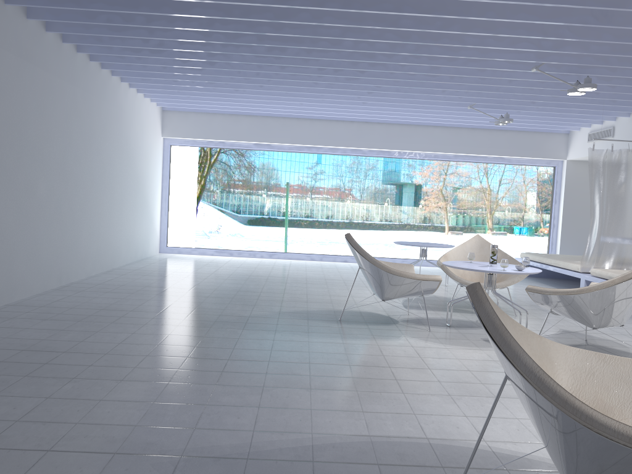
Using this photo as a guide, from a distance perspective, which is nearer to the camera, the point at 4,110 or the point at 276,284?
the point at 4,110

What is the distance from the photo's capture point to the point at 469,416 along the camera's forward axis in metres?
2.64

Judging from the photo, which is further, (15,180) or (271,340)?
(15,180)

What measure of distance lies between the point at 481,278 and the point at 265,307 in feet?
7.64

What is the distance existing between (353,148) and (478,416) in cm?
727

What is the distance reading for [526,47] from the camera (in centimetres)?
484

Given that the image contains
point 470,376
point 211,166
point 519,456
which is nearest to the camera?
point 519,456

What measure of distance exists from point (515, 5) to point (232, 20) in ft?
7.64

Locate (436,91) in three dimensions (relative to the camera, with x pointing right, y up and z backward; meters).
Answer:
(1.53, 1.84, -6.93)

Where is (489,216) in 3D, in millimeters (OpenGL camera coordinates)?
(3584, 415, -11330)

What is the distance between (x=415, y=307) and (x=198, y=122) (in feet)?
18.1

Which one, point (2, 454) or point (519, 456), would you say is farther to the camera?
point (519, 456)

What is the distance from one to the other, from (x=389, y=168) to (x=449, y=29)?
677 centimetres

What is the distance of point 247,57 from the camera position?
229 inches

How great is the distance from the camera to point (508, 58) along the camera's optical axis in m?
5.19

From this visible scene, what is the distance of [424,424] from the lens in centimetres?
251

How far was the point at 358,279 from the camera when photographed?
751 centimetres

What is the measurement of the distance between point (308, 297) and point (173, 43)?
9.60ft

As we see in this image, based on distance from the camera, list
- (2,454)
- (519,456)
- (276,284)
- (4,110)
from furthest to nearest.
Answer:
(276,284) > (4,110) > (519,456) > (2,454)

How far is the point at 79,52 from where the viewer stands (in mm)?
5790

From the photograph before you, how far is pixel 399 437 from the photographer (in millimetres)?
2354

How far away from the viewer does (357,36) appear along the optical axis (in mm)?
4807

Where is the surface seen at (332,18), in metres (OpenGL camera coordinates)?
(0.13, 1.77, -4.45)
